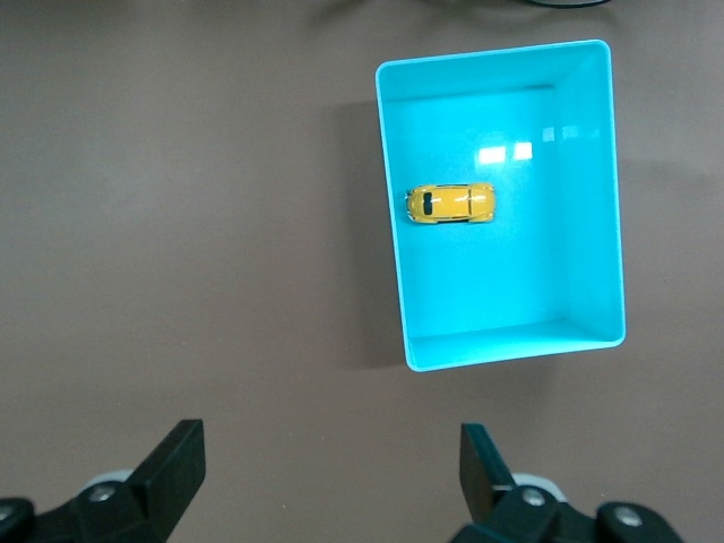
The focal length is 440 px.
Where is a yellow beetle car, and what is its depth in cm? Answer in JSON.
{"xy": [449, 204], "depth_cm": 51.3}
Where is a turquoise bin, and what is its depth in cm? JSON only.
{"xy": [614, 215], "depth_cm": 44.3}
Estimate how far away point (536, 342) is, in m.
0.495
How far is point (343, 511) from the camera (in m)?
0.588
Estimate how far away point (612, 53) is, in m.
0.538
